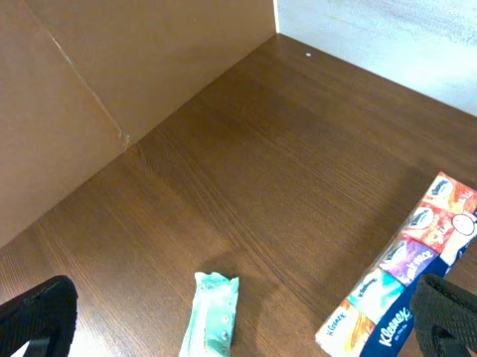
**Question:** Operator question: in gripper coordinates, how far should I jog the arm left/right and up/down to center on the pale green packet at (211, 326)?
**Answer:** Left by 54 millimeters, then down by 253 millimeters.

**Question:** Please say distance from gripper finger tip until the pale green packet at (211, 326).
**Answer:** About 324 millimeters.

